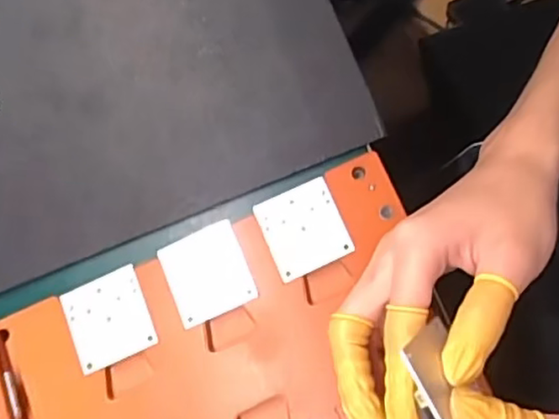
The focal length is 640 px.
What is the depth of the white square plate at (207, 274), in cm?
36.6
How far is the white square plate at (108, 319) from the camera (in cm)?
36.3
